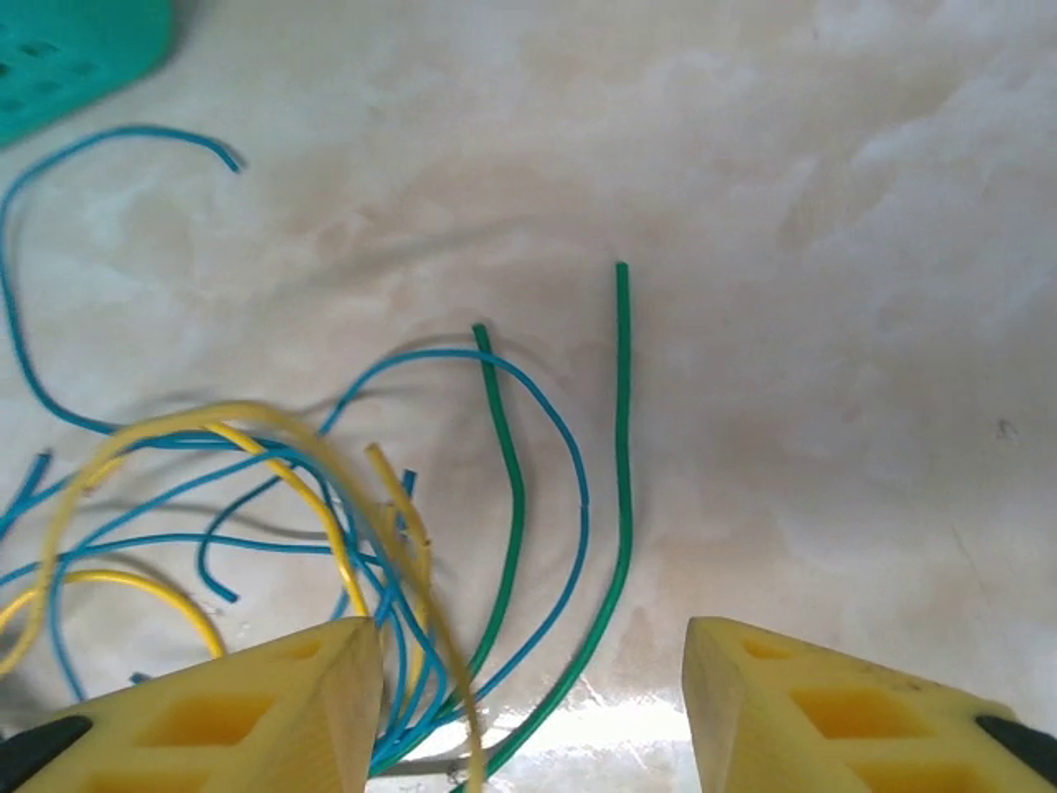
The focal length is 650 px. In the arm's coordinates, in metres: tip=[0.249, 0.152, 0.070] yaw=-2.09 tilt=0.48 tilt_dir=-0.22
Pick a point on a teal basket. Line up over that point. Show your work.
Teal basket: pixel (68, 50)
Spot straight below the gripper: (571, 552)
Error right in the picture ≈ -0.108 m
Error up in the picture ≈ 0.114 m
Picture right, in the arm's axes = (cos(yaw), sin(yaw)) = (cos(-2.09), sin(-2.09)) = (-0.496, -0.868)
Picture up, in the arm's axes = (-sin(yaw), cos(yaw)) = (0.868, -0.496)
Move = error right × picture right + error up × picture up = -0.108 × (-0.496, -0.868) + 0.114 × (0.868, -0.496) = (0.153, 0.037) m
Goal = tip + move = (0.249, 0.152) + (0.153, 0.037) = (0.402, 0.189) m
Length of the move = √(0.153² + 0.037²) = 0.157 m
Lined up already (within 0.02 m)? 0.157 ≥ 0.02, so no
